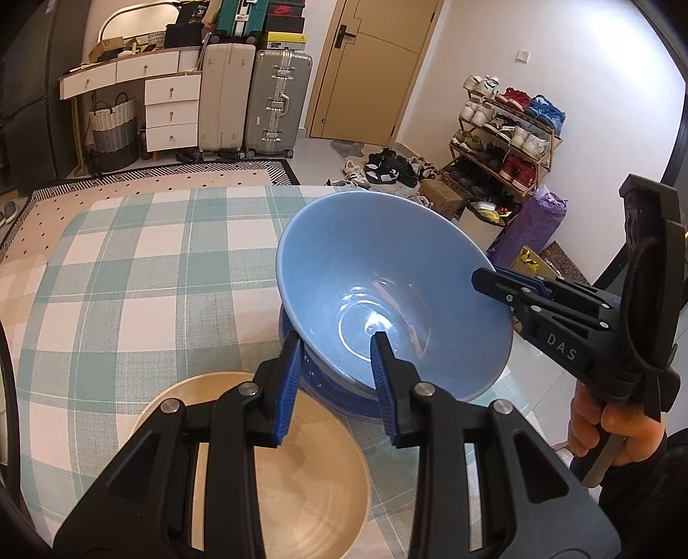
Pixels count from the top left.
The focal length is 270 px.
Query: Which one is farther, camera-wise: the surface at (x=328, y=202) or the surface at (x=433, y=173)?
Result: The surface at (x=433, y=173)
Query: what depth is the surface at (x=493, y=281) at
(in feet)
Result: 0.6 ft
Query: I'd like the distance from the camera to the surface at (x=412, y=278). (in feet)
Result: 0.8 ft
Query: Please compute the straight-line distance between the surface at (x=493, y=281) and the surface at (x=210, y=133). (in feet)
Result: 7.1 ft
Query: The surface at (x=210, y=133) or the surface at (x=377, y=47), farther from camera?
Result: The surface at (x=377, y=47)
